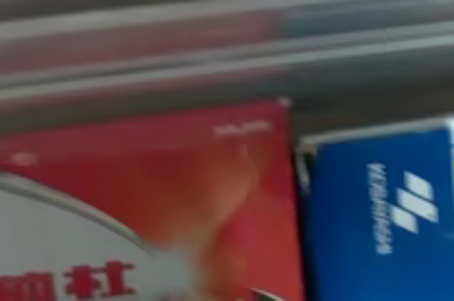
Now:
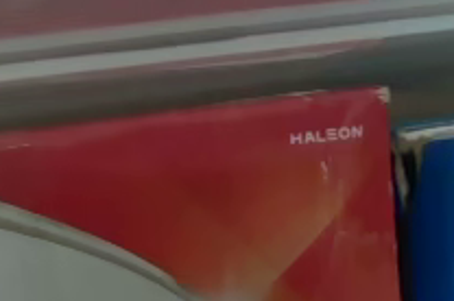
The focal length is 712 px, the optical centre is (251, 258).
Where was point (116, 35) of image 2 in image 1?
[99, 72]
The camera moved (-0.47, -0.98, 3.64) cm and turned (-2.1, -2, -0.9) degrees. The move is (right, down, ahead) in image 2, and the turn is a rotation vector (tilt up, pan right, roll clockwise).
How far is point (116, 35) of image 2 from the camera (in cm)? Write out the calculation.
Match in image 1: (99, 72)
Lens distortion: small
Without the rotation = (99, 72) rotated by (2.1, 2, 0.9) degrees = (127, 43)
Disparity in x = 127 - 116 = 11 px
Pixels from centre = 127 - 251 = -124 px
Depth = (focal length * move right - pixels from centre * move ahead) / disparity = (712 * (-0.47) - (-124) * 3.64) / 11 = (-334.64 - (-451.36)) / 11 = 116.72 / 11 = 10.6 cm
